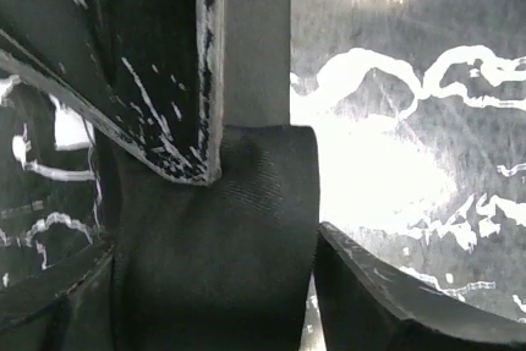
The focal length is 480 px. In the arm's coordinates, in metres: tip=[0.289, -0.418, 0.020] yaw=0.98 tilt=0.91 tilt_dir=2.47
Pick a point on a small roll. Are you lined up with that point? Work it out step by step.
Small roll: pixel (208, 241)
Where the gripper would land if lowered straight down: (226, 232)
Offset right in the image ≈ -0.007 m
Offset up in the image ≈ -0.001 m
Image right, in the arm's axes = (cos(yaw), sin(yaw)) = (cos(0.98), sin(0.98)) = (0.557, 0.830)
Image up, in the arm's axes = (-sin(yaw), cos(yaw)) = (-0.830, 0.557)
Move = offset right · image right + offset up · image up = -0.007 · (0.557, 0.830) + (-0.001) · (-0.830, 0.557) = (-0.003, -0.006) m
Goal = tip + move = (0.289, -0.418) + (-0.003, -0.006) = (0.286, -0.424) m
Distance to move = √((-0.003)² + (-0.006)²) = 0.007 m
Lined up (within 0.02 m)? 0.007 < 0.02, so yes
